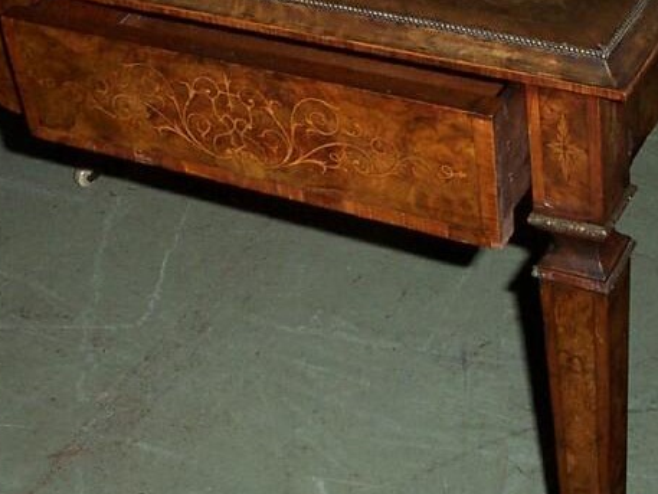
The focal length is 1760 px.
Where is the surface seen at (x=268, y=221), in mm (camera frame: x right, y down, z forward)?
(-84, -36, 2441)

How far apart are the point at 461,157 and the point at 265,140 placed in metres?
0.19

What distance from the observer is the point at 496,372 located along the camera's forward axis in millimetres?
2159

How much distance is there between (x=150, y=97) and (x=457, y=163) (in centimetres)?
29

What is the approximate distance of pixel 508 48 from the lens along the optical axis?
129 centimetres

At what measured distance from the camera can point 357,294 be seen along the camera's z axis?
230cm

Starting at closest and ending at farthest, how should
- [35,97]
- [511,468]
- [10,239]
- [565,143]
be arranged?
1. [565,143]
2. [35,97]
3. [511,468]
4. [10,239]

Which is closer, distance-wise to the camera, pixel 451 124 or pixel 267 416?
pixel 451 124

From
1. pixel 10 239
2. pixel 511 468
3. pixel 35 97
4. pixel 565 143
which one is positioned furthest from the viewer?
pixel 10 239

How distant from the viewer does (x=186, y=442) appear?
210 centimetres

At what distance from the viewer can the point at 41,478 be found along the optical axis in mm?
2076

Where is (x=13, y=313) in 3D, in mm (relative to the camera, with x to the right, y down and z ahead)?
(-419, 88, 2328)

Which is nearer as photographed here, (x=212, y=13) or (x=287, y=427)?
(x=212, y=13)

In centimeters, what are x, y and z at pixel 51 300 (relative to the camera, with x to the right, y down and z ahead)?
(-37, 7, 234)

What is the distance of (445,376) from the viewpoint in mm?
2161

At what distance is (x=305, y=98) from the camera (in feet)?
4.61

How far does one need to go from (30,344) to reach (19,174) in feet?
1.33

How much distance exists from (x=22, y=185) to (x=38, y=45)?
1066 millimetres

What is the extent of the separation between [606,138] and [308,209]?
3.81ft

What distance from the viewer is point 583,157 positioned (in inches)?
52.3

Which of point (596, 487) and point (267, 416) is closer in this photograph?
point (596, 487)

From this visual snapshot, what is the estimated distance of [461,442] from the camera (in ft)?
6.79

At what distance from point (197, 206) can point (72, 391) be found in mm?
399
